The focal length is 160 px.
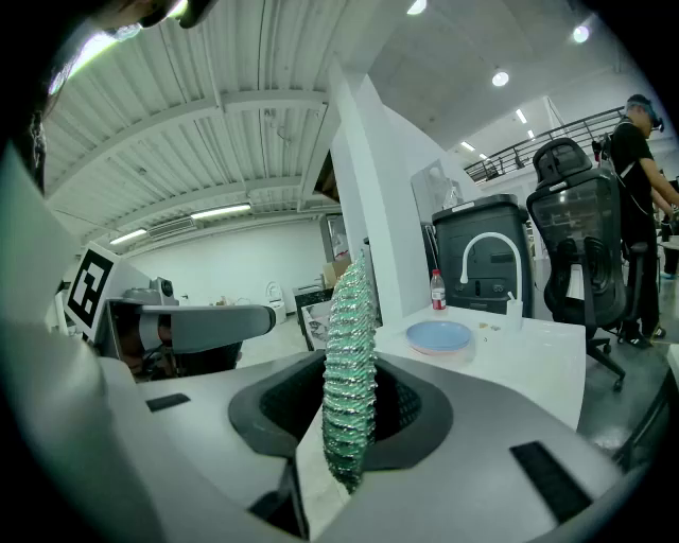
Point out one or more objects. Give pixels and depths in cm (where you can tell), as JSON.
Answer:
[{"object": "plate", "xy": [438, 336], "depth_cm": 56.4}, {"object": "green mesh scrubber", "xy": [349, 361]}, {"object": "bottle", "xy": [436, 290], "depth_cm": 68.7}, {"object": "faucet", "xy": [516, 262]}]

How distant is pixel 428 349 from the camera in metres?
0.478

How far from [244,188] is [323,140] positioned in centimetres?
166.9

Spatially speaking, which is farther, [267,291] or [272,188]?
[267,291]

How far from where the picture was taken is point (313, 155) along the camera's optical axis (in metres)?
1.891

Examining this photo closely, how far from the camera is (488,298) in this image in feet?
2.271

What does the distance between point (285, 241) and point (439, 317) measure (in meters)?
3.960

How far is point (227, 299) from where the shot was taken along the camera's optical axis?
3536mm

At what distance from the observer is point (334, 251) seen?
264.2 centimetres

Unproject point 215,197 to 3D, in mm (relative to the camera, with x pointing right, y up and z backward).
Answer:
(-2324, 1386, -2333)

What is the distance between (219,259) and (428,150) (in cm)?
514.3

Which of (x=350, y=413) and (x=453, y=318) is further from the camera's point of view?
(x=453, y=318)

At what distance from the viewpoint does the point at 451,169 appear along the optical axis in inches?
86.56

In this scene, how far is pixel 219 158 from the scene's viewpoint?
1641 millimetres

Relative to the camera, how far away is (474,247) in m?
0.732

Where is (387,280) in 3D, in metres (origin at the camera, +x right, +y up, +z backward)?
(0.255, -0.043, -0.874)

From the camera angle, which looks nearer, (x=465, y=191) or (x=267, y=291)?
(x=465, y=191)

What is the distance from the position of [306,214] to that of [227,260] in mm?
2336
